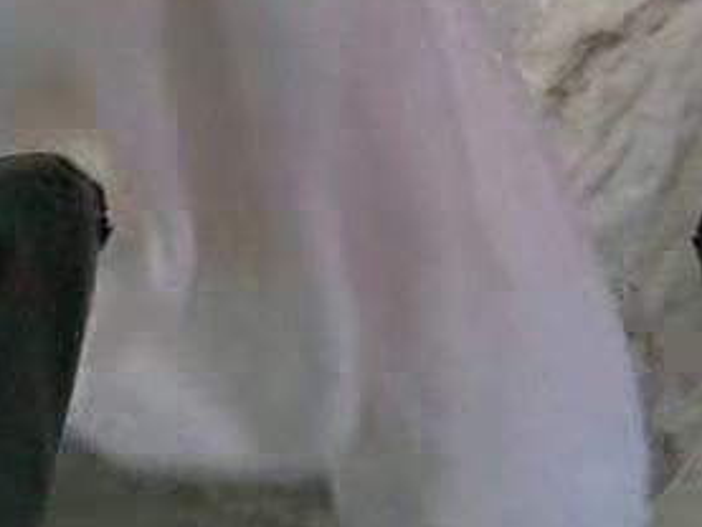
the spot at pixel (553,46) depth estimate = 86.8 centimetres
the spot at pixel (667,153) depth value = 80.6 centimetres
viewer distance to the spot at pixel (655,272) = 77.9 centimetres
the spot at pixel (24,193) or the spot at pixel (695,431) in front = The spot at pixel (24,193)
